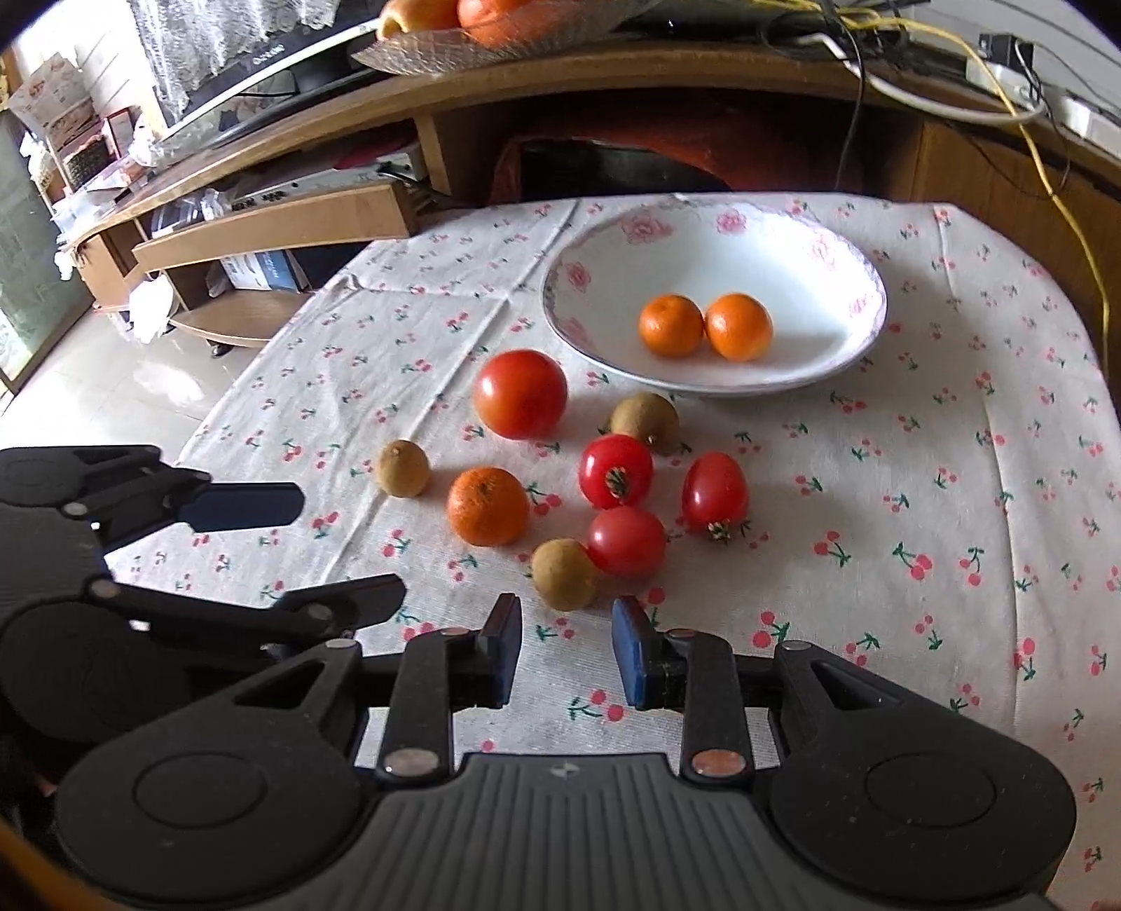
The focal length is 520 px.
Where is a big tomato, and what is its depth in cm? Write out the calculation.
Pixel: (520, 393)
Edge pixels: (473, 394), (567, 394)
Span in pixels = 567 - 473 = 94 px
Real span ≈ 4.3 cm
Distance from the camera = focal length × real span / span in pixels = 520 × 4.3 / 94 = 23.8 cm
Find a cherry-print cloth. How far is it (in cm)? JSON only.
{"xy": [911, 490], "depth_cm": 19.1}
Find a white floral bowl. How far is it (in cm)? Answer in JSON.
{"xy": [827, 245], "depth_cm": 25.8}
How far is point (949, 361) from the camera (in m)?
0.23
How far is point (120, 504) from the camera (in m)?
0.12
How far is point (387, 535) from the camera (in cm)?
23.0
